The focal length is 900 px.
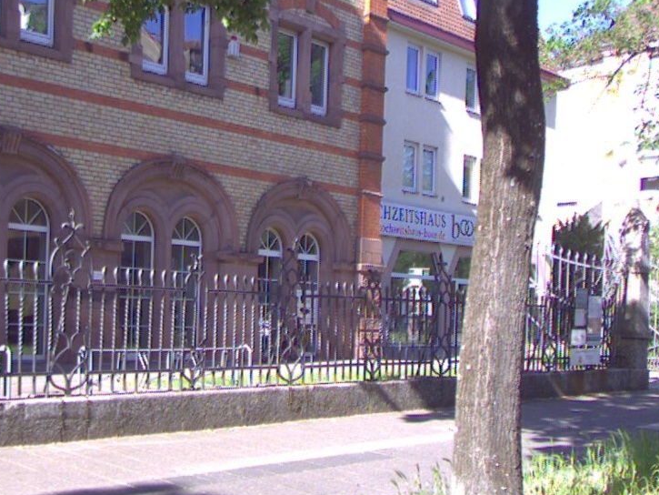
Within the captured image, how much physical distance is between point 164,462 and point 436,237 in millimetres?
25161

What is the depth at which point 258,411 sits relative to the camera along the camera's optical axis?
29.7ft

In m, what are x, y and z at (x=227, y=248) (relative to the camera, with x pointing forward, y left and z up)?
(17.03, 1.95, -0.02)

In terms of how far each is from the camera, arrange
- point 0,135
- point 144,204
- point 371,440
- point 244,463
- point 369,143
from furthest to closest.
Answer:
point 369,143
point 144,204
point 0,135
point 371,440
point 244,463

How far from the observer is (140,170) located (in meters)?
15.5

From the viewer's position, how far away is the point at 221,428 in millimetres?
8452

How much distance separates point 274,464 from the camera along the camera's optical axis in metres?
6.81

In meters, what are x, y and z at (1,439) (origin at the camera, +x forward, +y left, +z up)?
(6.75, 2.59, -1.45)

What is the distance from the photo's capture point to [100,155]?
14.8 meters

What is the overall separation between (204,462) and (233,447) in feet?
2.79

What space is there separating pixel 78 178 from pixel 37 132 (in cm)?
102

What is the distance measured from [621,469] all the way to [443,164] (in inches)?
1001

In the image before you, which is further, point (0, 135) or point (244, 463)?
point (0, 135)

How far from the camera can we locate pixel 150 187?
15855 millimetres

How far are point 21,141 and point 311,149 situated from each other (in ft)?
22.6

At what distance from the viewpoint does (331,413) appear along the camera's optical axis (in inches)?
389

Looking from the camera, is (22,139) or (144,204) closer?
(22,139)

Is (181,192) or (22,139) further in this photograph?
(181,192)

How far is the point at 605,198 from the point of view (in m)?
50.0

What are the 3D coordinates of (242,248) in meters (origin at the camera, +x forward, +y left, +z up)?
(17.40, 1.70, -0.03)

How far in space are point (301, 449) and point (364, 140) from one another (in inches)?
528

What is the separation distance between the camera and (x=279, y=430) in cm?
850

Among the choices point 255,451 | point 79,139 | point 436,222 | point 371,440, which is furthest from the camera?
point 436,222
